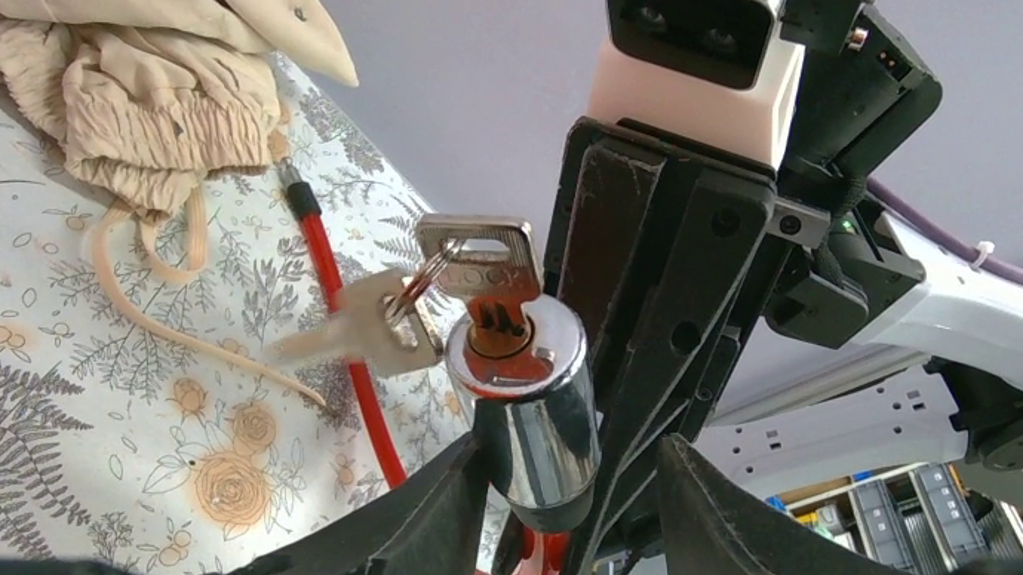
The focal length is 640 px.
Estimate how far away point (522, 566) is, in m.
0.178
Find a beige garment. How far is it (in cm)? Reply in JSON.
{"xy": [240, 30], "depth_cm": 40.0}
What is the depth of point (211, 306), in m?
0.381
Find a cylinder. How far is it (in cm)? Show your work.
Pixel: (530, 389)
Edge pixels: (475, 434), (594, 402)
Span in pixels = √((594 - 475)² + (434 - 402)²) = 123 px
True span ≈ 2.3 cm
Depth = focal length · true span / span in pixels = 640 · 2.3 / 123 = 12.0 cm
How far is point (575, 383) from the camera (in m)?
0.115
